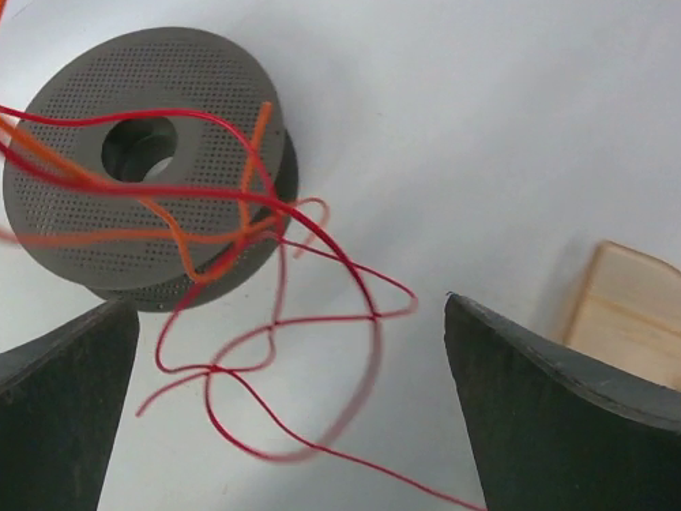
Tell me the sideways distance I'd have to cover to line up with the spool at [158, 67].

About 9.6 centimeters to the left.

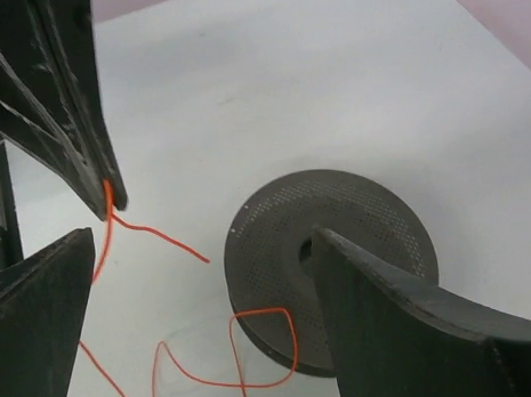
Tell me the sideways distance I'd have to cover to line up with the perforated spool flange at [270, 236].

About 6.6 centimeters to the right.

